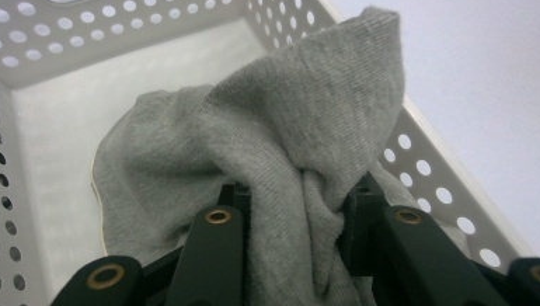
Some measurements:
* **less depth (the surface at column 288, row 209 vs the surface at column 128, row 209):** The surface at column 288, row 209.
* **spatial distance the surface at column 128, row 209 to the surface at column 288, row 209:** 13 centimetres.
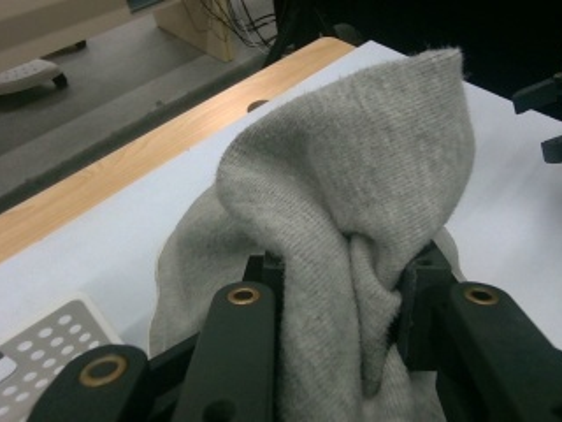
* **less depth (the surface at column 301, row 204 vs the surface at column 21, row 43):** The surface at column 301, row 204.
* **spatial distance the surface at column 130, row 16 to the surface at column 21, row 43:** 39 centimetres.
